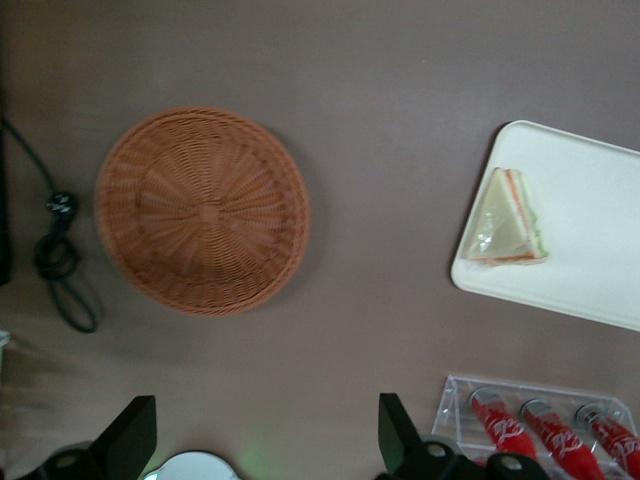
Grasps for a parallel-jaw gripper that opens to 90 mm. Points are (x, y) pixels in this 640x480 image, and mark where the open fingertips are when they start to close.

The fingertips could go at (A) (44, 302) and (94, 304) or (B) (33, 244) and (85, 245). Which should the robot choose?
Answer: B

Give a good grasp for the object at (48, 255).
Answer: [[39, 234], [79, 241]]

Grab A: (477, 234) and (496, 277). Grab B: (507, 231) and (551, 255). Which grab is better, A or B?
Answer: B

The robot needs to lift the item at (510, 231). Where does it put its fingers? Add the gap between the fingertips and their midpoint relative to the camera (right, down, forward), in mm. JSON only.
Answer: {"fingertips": [[511, 266], [542, 234]], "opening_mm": 61, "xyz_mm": [293, 8, 556]}

